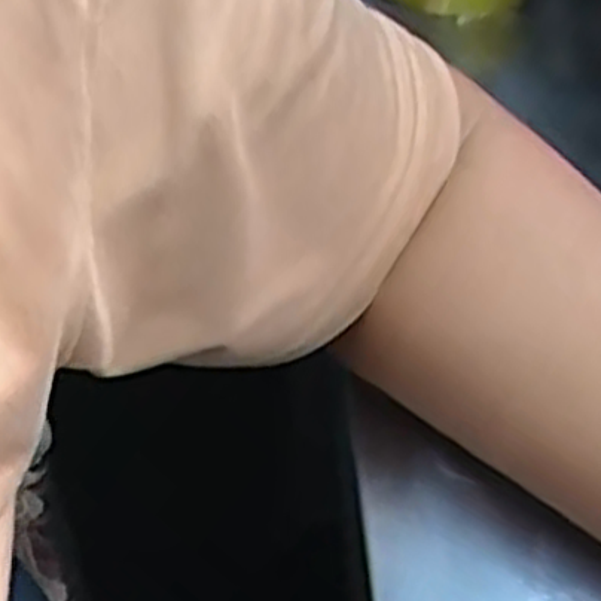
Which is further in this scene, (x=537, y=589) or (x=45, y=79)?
(x=537, y=589)

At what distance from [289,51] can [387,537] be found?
0.505ft

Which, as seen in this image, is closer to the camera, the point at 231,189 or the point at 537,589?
the point at 231,189

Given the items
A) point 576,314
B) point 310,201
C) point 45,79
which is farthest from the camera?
point 576,314

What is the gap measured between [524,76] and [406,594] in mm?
324

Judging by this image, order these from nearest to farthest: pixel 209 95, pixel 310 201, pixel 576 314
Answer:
pixel 209 95, pixel 310 201, pixel 576 314

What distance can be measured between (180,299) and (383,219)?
7.6 cm

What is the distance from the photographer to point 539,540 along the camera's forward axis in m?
0.33

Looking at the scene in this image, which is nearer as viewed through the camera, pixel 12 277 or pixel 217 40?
pixel 12 277

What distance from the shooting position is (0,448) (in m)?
0.22

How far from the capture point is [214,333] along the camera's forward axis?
290 millimetres

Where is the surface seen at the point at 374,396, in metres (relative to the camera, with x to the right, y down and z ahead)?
(0.026, 0.033, 0.364)

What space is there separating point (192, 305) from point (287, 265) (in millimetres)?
34

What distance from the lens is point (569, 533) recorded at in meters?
0.33

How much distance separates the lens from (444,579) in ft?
1.05

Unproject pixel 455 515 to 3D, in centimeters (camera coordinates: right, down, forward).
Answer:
(5.0, 6.9, 33.8)

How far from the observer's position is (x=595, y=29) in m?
0.63

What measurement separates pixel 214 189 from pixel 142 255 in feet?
0.08

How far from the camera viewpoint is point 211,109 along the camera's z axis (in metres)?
0.25

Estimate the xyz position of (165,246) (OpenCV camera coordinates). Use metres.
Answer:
(-0.034, -0.014, 0.265)

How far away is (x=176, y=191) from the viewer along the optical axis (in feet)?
0.84

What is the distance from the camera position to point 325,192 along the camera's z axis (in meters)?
0.30

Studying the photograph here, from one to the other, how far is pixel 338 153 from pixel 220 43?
6.0cm
